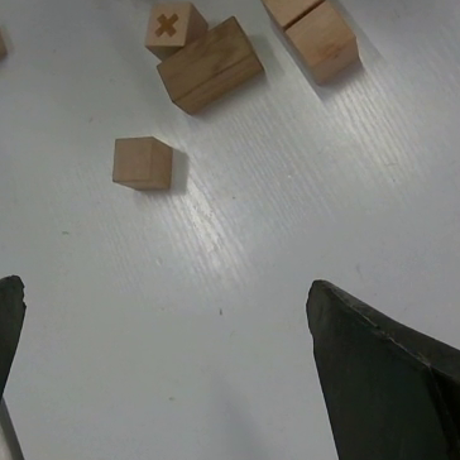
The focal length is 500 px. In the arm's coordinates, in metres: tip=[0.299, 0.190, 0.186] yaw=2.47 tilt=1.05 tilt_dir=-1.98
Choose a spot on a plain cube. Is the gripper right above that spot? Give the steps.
Plain cube: pixel (142, 161)
Spot straight below the gripper: (289, 289)
Error right in the picture ≈ -0.088 m
Error up in the picture ≈ 0.083 m
Picture right, in the arm's axes = (cos(yaw), sin(yaw)) = (cos(2.47), sin(2.47)) = (-0.783, 0.622)
Picture up, in the arm's axes = (-sin(yaw), cos(yaw)) = (-0.622, -0.783)
Move = error right * picture right + error up * picture up = -0.088 * (-0.783, 0.622) + 0.083 * (-0.622, -0.783) = (0.017, -0.120) m
Goal = tip + move = (0.299, 0.190) + (0.017, -0.120) = (0.316, 0.070) m
Length of the move = sqrt(0.017^2 + (-0.120)^2) = 0.121 m
Lined up (within 0.02 m)? 0.121 >= 0.02, so no
